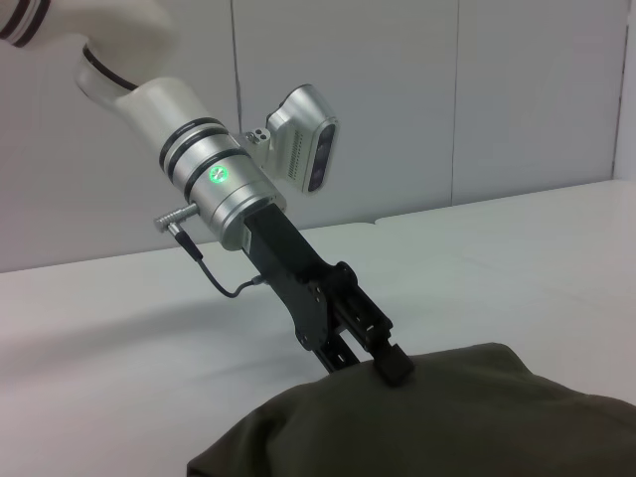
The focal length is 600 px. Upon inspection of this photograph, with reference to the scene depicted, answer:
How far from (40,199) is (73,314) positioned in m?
0.23

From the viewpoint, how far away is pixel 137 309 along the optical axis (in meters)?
0.67

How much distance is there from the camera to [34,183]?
0.81 metres

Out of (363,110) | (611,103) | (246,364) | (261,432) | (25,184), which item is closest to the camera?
(261,432)

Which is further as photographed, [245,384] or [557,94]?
[557,94]

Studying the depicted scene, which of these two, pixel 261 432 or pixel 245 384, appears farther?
pixel 245 384

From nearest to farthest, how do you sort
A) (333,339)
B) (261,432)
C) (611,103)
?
1. (261,432)
2. (333,339)
3. (611,103)

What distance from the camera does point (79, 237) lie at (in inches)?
33.72

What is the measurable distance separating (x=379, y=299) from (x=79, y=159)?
0.46m

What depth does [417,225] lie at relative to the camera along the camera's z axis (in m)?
1.01

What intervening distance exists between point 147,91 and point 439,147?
700 millimetres

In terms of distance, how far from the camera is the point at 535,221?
3.240 feet

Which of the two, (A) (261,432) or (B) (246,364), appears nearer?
(A) (261,432)

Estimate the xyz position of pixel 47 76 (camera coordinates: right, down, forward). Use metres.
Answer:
(-0.358, -0.212, 0.786)

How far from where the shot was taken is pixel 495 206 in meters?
1.11

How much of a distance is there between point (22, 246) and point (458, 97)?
0.75m

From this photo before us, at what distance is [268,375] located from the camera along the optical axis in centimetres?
51.0

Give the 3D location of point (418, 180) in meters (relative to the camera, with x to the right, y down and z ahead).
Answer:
(0.173, -0.109, 1.098)

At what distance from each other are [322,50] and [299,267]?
0.60m

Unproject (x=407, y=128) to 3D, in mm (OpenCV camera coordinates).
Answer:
(147, -196, 1057)

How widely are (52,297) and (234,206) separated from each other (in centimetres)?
36.7

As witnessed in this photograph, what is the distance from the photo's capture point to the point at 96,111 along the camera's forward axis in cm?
82.3

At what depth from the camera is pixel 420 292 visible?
69.1cm
